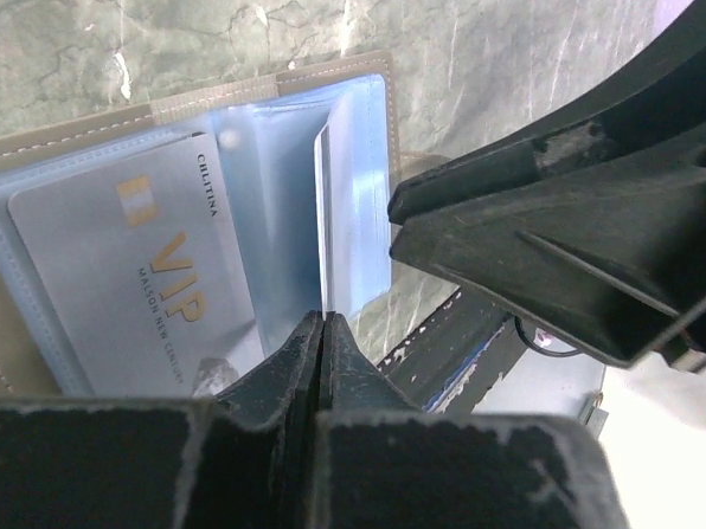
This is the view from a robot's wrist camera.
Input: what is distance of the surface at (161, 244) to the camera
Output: 123mm
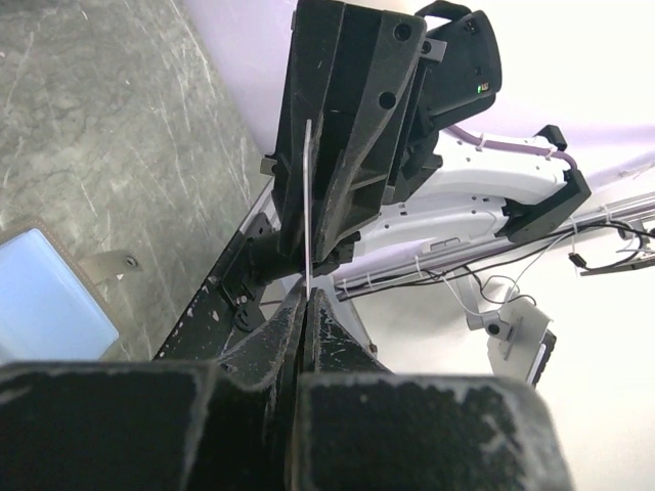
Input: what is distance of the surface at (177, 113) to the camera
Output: 493mm
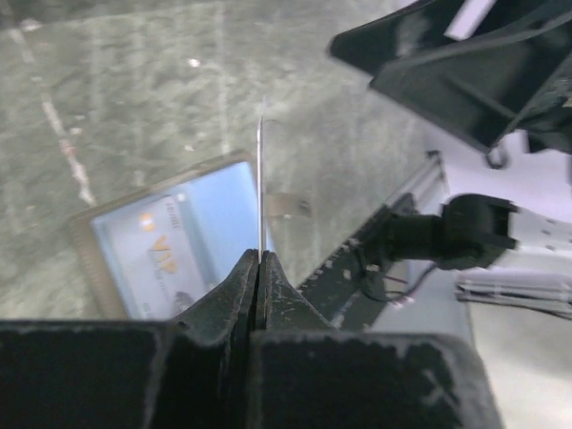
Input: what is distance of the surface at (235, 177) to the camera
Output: 301mm
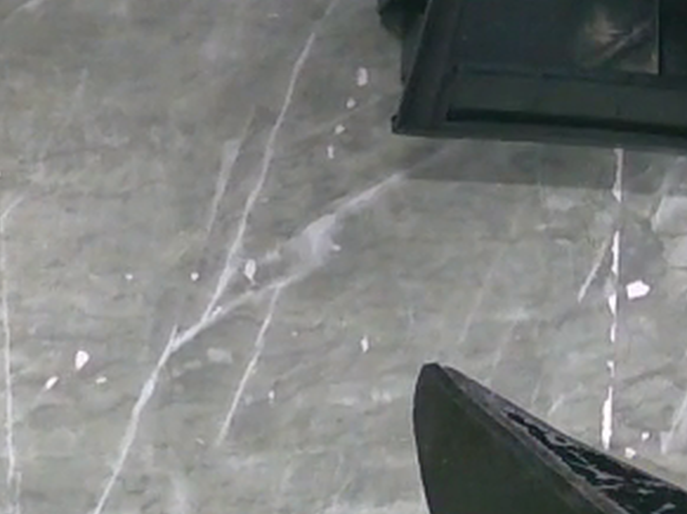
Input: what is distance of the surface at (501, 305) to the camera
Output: 350mm
